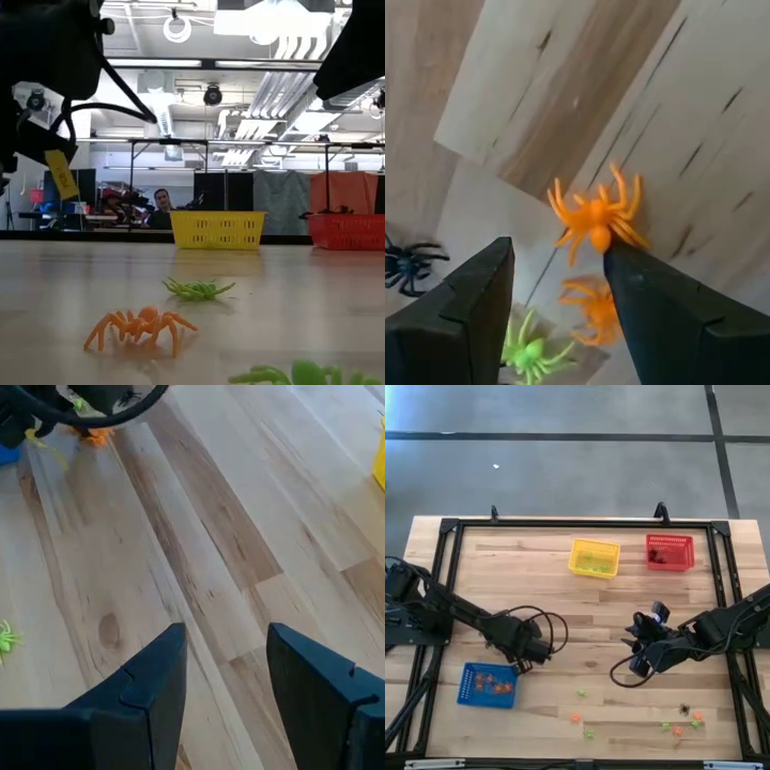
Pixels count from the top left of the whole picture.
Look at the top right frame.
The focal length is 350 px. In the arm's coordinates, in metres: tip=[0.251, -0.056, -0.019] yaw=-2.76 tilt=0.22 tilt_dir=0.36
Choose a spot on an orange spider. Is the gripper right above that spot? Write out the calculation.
Orange spider: pixel (597, 218)
Where the gripper would land: (567, 255)
Error right in the image ~ 0.008 m
Error up in the image ~ 0.015 m
Image right, in the arm's axes = (cos(yaw), sin(yaw)) = (cos(-2.76), sin(-2.76)) = (-0.928, -0.372)
Image up, in the arm's axes = (-sin(yaw), cos(yaw)) = (0.372, -0.928)
Move = error right * image right + error up * image up = 0.008 * (-0.928, -0.372) + 0.015 * (0.372, -0.928) = (-0.002, -0.017) m
New position = tip + move = (0.251, -0.056) + (-0.002, -0.017) = (0.249, -0.073) m
Length of the move = sqrt((-0.002)**2 + (-0.017)**2) = 0.017 m
Lined up (within 0.02 m)? 0.017 < 0.02, so yes
